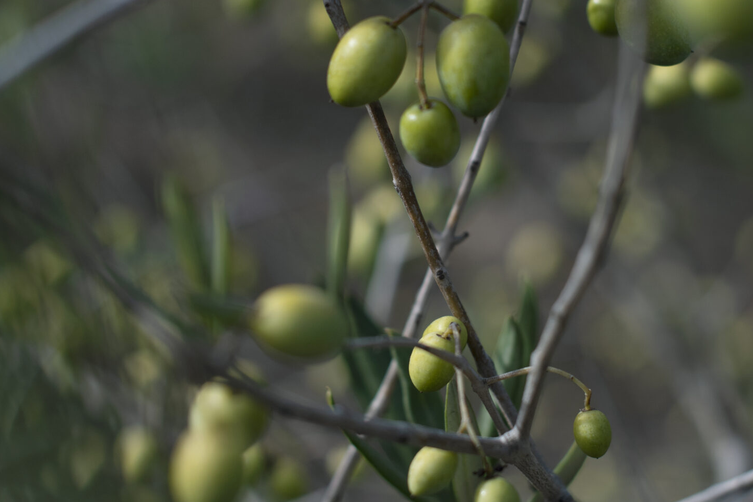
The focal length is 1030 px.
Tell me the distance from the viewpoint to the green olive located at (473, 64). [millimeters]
178
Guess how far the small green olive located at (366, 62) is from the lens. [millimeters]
175
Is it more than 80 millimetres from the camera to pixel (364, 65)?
Yes
